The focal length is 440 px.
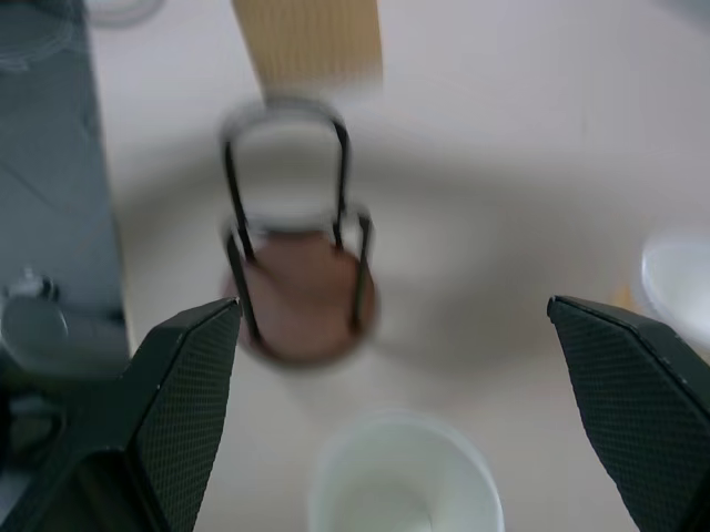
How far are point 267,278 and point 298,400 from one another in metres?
0.089

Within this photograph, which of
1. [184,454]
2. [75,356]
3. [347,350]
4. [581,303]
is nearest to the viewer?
[184,454]

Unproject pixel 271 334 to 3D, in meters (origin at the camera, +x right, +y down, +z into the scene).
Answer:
(-0.051, 0.044, 0.287)

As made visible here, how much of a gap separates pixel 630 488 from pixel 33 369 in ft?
1.547

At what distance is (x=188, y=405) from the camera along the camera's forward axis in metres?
0.071

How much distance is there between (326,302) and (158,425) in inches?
9.57

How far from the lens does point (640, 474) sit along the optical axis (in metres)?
0.070

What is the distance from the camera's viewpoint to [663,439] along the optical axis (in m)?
0.065

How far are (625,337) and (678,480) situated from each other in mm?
22

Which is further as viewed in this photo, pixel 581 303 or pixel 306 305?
pixel 306 305

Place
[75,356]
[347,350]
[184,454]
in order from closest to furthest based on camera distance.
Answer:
[184,454] → [347,350] → [75,356]

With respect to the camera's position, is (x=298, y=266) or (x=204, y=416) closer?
(x=204, y=416)

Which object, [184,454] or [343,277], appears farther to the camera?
[343,277]

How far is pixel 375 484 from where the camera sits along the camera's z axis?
0.767ft

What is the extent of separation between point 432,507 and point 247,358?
0.138 meters

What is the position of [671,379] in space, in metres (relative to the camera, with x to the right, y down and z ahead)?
(0.048, 0.017, 0.065)

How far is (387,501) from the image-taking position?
23.1 cm

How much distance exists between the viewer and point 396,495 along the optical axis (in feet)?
0.765

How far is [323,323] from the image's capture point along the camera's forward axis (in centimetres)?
29.5

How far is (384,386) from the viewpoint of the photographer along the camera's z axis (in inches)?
10.91

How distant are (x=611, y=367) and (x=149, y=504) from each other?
79mm

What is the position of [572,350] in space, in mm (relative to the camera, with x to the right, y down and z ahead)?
(48, 18, 94)

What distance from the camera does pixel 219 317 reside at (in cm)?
8.8
